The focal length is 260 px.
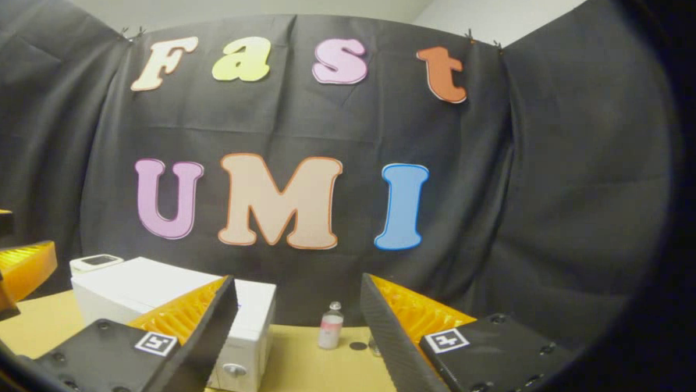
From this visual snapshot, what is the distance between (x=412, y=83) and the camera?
743 millimetres

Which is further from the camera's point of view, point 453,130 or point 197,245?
point 453,130

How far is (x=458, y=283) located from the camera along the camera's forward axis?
79.7cm

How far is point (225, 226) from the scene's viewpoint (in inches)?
26.44

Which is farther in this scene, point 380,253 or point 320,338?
point 380,253

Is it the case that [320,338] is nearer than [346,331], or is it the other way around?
[320,338]

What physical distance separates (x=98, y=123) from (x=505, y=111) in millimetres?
1590

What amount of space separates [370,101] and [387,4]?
1462mm

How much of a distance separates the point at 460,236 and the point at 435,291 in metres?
0.233

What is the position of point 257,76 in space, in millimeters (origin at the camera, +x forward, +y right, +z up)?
(682, -285, 447)

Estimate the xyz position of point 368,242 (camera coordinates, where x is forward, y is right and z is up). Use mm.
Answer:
(739, 66, -160)

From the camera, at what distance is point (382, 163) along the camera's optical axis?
29.06 inches

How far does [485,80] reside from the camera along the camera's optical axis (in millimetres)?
748

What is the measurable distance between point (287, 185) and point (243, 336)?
0.485 m

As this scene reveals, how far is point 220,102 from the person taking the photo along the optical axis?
0.660m

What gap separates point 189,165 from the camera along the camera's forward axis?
2.112ft

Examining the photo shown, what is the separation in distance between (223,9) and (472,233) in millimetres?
1631

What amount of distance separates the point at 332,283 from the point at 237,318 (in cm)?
38.5

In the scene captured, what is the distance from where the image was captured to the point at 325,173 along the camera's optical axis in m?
0.713

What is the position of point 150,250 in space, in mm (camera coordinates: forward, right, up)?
(623, -652, -234)

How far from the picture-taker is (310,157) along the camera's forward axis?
708 millimetres
